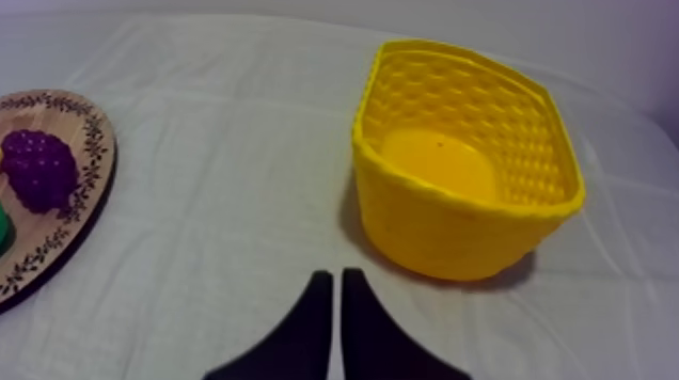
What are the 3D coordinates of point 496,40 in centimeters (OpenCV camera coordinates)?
(25.6, -24.6, 61.3)

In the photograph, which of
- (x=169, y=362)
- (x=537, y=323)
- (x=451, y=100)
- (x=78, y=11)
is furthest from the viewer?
(x=78, y=11)

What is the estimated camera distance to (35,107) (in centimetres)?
37.6

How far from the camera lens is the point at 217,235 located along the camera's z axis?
0.313 m

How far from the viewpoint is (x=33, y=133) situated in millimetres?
290

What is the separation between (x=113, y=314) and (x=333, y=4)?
0.526m

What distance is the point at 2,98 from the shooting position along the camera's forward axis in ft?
1.228

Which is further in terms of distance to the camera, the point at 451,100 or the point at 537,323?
the point at 451,100

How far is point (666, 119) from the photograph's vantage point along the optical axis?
670 millimetres

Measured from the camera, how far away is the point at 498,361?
0.899 feet

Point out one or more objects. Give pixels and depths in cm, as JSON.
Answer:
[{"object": "basket", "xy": [464, 167], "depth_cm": 42.0}, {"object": "grapes", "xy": [38, 167], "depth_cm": 26.7}]

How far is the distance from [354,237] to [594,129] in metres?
0.455

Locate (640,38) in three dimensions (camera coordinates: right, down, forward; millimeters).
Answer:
(540, -274, 567)

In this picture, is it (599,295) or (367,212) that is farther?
(599,295)

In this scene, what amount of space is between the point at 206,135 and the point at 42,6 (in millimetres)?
506

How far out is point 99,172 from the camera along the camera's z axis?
0.319 metres

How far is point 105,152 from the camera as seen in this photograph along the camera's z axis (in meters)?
0.338

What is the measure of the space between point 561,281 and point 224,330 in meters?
0.290
